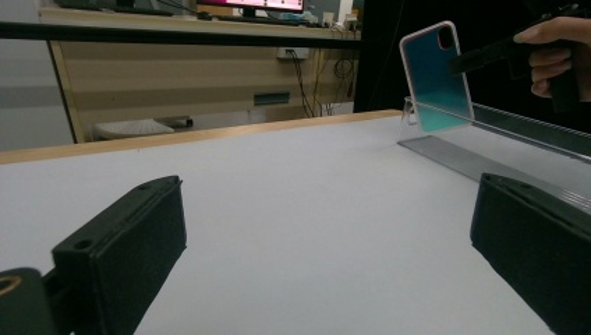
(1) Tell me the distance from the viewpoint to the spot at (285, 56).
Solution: 153 centimetres or so.
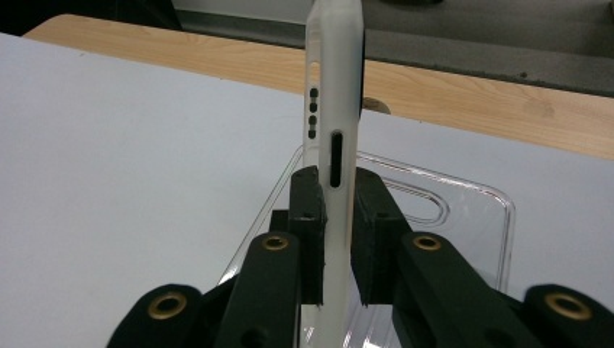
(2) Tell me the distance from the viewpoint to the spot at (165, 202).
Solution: 24 centimetres or so.
